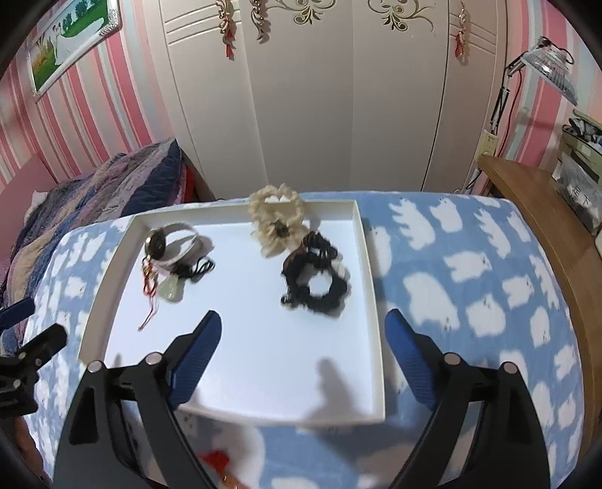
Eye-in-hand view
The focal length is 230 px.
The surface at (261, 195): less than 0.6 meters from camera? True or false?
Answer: true
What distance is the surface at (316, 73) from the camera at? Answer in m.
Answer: around 0.700 meters
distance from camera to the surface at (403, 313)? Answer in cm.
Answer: around 21.7 centimeters
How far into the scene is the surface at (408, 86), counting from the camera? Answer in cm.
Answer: around 70.5 centimeters
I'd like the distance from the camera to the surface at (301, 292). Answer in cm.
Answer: around 22.1 centimeters
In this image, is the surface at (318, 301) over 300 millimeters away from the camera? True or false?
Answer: false
